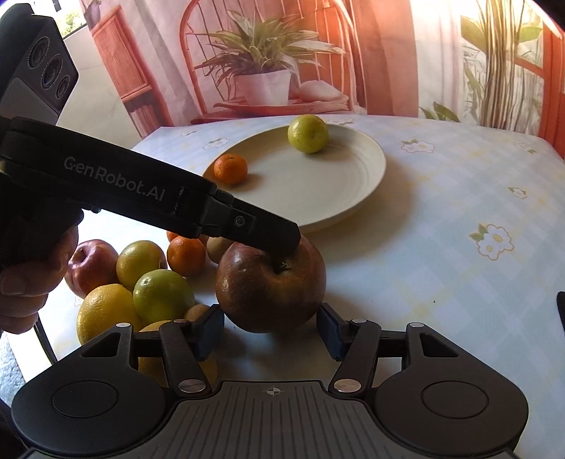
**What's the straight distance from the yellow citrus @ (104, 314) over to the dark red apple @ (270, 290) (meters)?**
approx. 0.127 m

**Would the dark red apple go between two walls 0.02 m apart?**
no

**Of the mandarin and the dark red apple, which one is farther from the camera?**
the mandarin

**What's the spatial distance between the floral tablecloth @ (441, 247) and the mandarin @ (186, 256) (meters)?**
approx. 0.205 m

